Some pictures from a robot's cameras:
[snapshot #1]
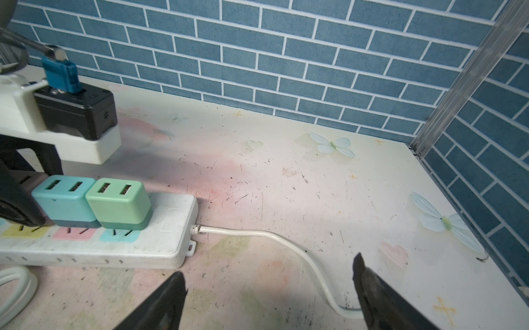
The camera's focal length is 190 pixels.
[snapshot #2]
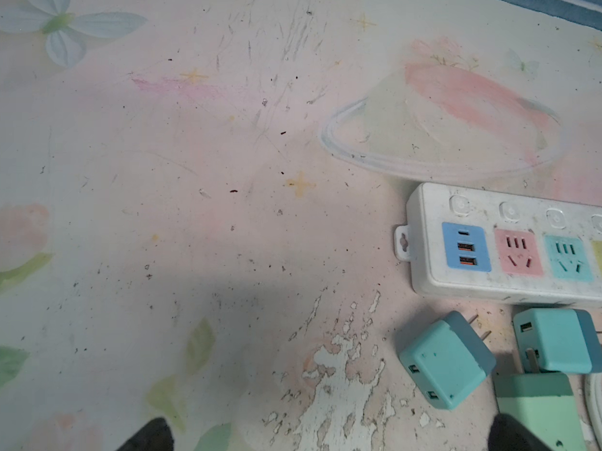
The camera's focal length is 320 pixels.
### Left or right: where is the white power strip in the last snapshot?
right

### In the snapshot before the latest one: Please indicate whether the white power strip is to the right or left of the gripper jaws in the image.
left

